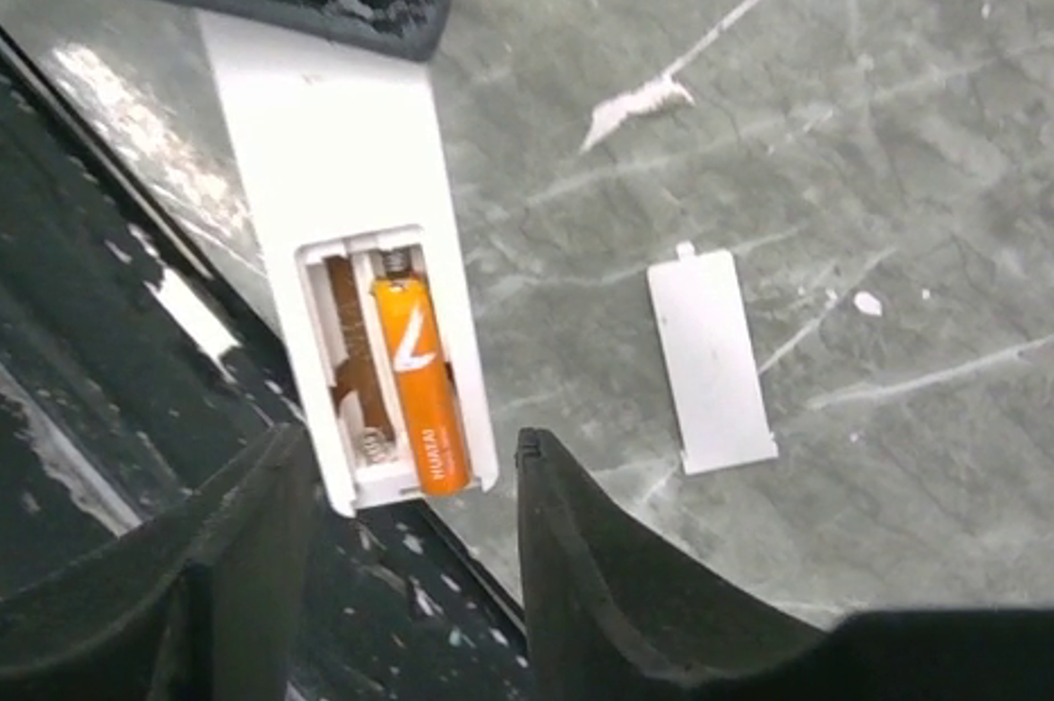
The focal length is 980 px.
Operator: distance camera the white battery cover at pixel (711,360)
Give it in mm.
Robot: ~275 mm.
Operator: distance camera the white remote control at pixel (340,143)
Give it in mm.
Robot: ~164 mm.
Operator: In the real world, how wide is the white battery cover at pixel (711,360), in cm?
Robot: ~2.4 cm.
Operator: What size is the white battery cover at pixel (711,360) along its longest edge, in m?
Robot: ~0.065 m.
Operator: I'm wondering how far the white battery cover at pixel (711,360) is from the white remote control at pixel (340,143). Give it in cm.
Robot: ~15.0 cm.
